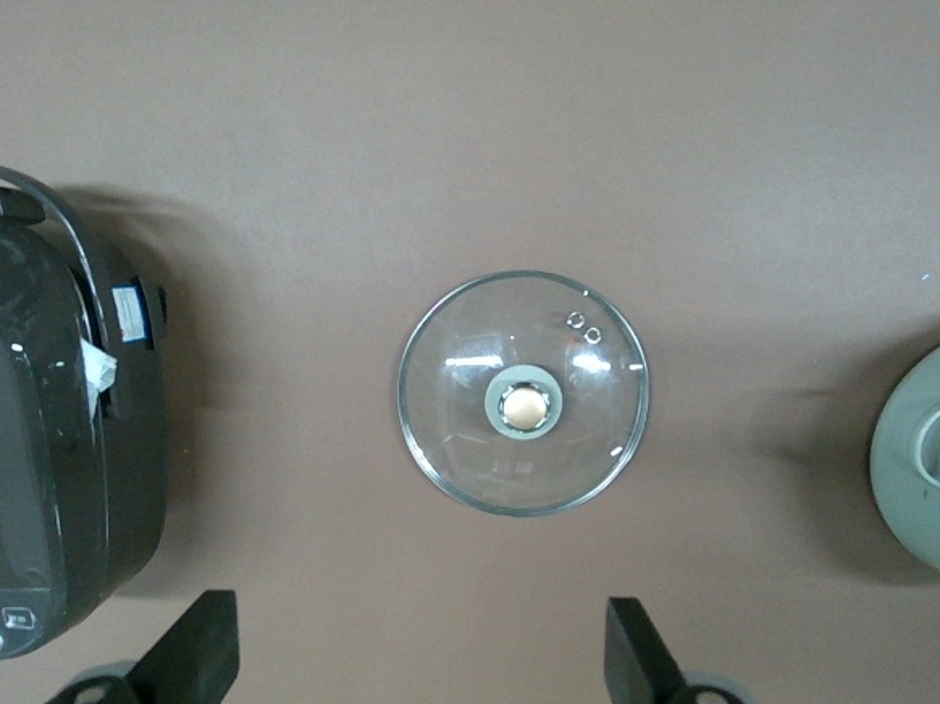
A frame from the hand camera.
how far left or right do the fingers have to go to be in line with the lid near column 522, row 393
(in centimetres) 6.3 to the right
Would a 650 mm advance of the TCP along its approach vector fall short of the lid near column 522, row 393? no
